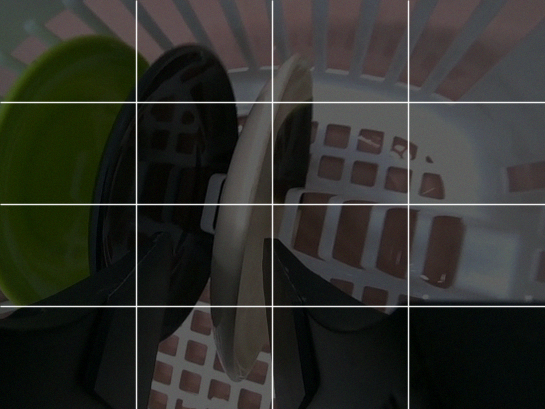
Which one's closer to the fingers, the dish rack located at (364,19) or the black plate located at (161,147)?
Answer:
The black plate is the nearer one.
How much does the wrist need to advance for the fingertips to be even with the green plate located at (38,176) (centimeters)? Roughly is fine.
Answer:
4 cm ahead.
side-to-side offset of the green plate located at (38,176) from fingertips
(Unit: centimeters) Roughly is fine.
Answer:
That's 8 cm to the left.
